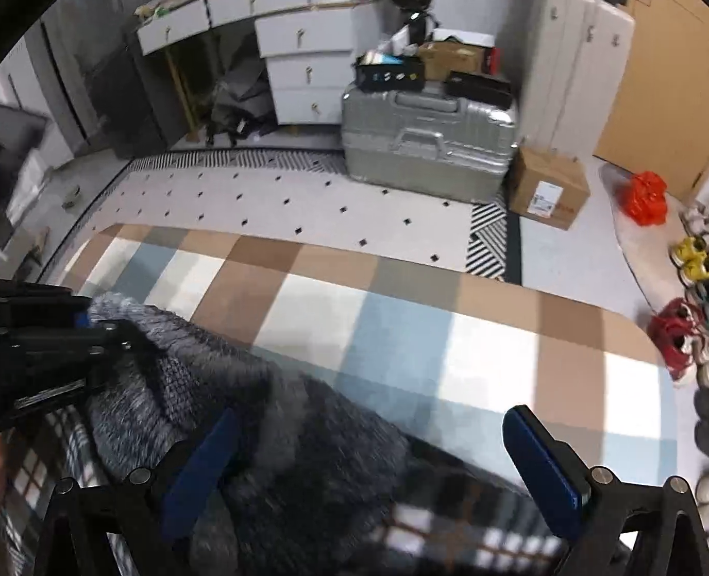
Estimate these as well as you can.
Input: Depth comparison between the surface at (433,142) and the surface at (450,335): which is farther?
Output: The surface at (433,142) lies farther out.
Input: How far is the surface at (433,142) away from the surface at (483,364) in centimeters?
Output: Estimated: 73.2 centimeters.
Input: Roughly how far is the surface at (352,348) from the surface at (637,297) in the actual scene in centimeters?
Output: Roughly 103.7 centimeters.
Input: How far off is the surface at (388,309) from the surface at (384,184) in centimeters?
Output: Somewhere around 80.2 centimeters.
Input: What margin of depth does the surface at (384,184) have over the surface at (483,364) in centimeters?
Output: Roughly 75.4 centimeters.
Input: distance from camera to the surface at (388,309) in centimeters?
Output: Close to 21.1 centimeters.
